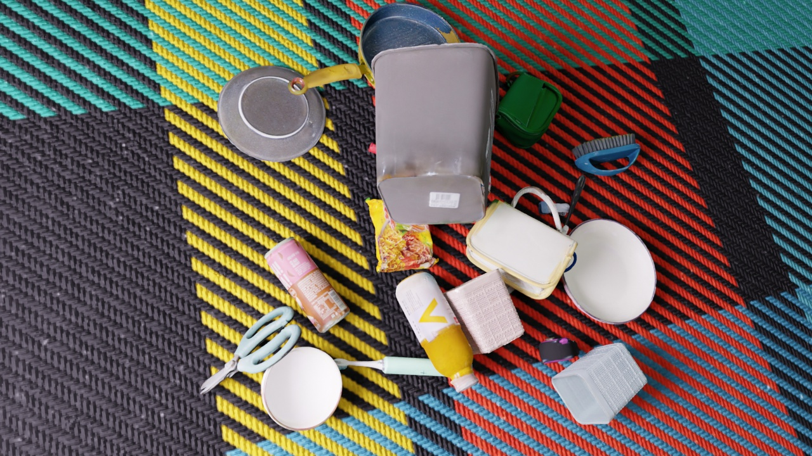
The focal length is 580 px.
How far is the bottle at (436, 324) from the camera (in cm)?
89.8
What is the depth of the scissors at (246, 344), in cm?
83.4
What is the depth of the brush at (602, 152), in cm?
111.5
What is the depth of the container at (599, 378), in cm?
95.6
